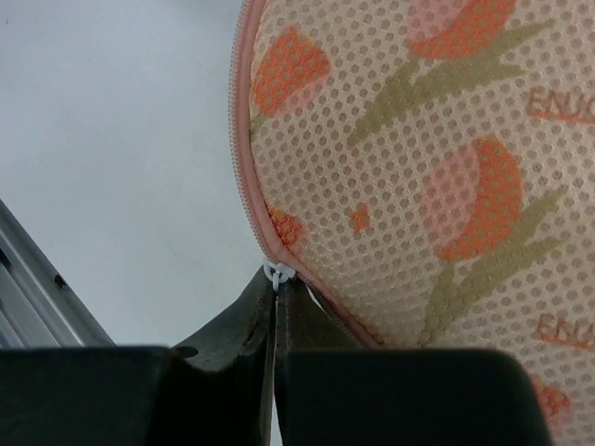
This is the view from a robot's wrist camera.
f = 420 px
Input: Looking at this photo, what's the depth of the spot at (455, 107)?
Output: 97 millimeters
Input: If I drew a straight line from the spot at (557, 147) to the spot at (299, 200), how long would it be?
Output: 62 millimeters
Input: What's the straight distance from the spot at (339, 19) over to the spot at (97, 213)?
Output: 190 millimeters
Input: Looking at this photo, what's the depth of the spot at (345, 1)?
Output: 107 millimeters
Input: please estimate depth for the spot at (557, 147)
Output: 90 millimeters
